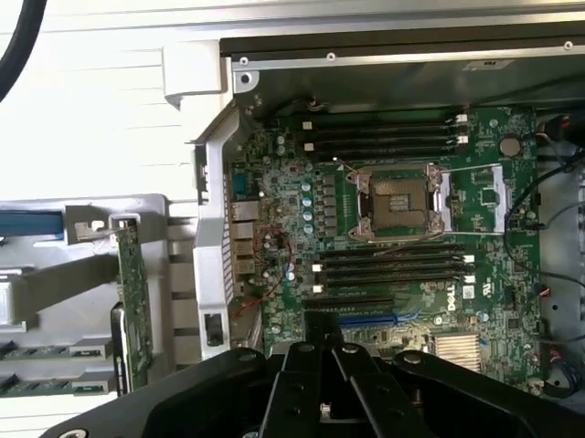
1. Estimate depth: the card at (x=135, y=301). (in inches)
Approx. 12.6 inches
2. Depth to the spot at (x=562, y=401), please. (in inches)
Approx. 14.6 inches
3. From where the camera sits, does the spot at (x=433, y=148) lie nearer than the spot at (x=186, y=99)?
Nope
4. Quick one: depth of the spot at (x=553, y=59)? (in inches)
Approx. 8.5 inches
5. At what distance from the camera does the spot at (x=137, y=222) appear? (in inches)
Approx. 13.2 inches
6. How far into the scene is the spot at (x=519, y=165), counting from the camera? (in inches)
Approx. 14.1 inches
